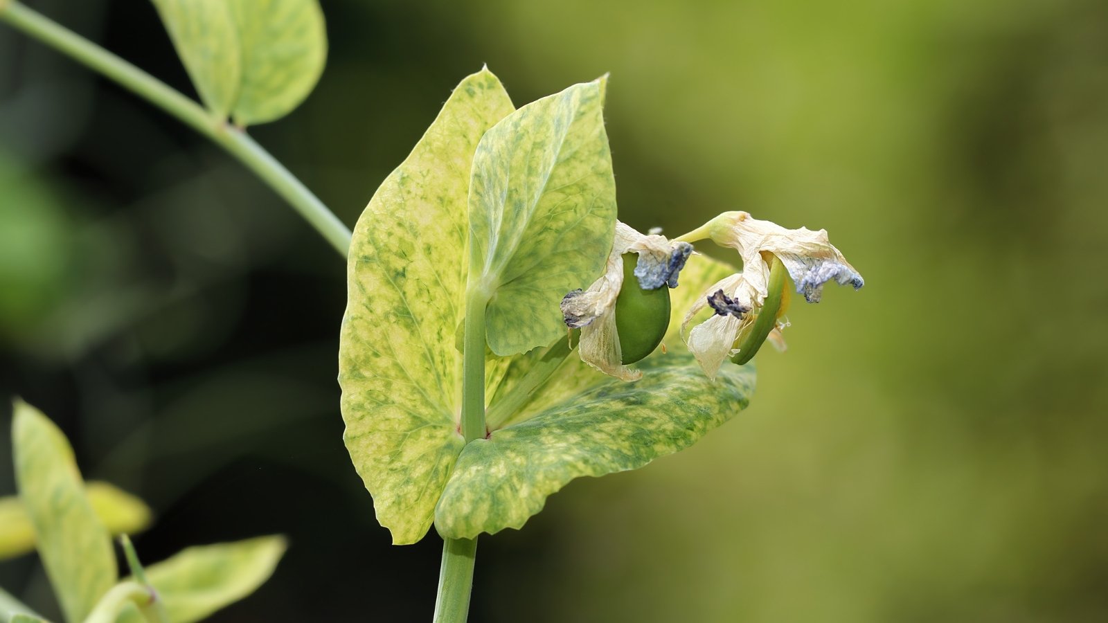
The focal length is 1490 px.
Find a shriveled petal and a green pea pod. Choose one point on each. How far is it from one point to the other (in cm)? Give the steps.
Shriveled petal: pixel (755, 278), depth ≈ 22.0 cm
Green pea pod: pixel (764, 315), depth ≈ 22.1 cm
Gap in the image plane ≈ 0.6 cm
Depth gap = 22.1 - 22.0 = 0.1 cm
Distance = √(gap in the image plane² + depth gap²) = √(0.6² + 0.1²) = 0.6 cm
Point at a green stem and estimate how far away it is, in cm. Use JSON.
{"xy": [471, 430], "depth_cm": 22.7}
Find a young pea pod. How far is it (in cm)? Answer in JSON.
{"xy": [640, 315], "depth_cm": 21.8}
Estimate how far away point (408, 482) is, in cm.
23.2
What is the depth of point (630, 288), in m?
0.219
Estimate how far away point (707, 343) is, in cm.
22.4
